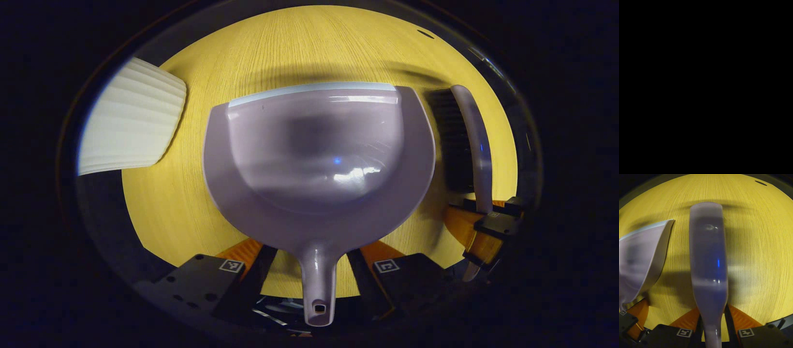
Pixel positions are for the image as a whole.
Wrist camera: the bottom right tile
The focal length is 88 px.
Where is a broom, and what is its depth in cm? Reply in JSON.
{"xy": [708, 254], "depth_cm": 8.2}
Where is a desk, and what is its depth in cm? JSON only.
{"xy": [771, 254], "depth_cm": 12.4}
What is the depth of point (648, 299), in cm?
15.1
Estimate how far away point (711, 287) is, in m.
0.088
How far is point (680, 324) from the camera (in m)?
0.082
